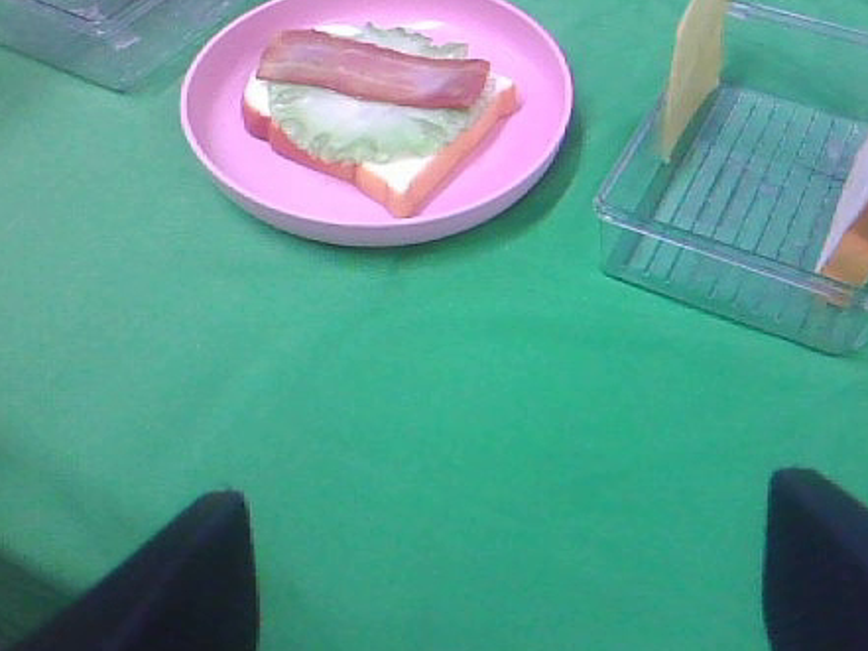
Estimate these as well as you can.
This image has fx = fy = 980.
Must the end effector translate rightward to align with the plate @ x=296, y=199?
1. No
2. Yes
1
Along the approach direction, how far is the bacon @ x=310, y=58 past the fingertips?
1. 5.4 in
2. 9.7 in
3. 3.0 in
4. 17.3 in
4
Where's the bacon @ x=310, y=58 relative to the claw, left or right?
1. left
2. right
1
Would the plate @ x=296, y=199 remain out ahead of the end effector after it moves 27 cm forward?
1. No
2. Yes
2
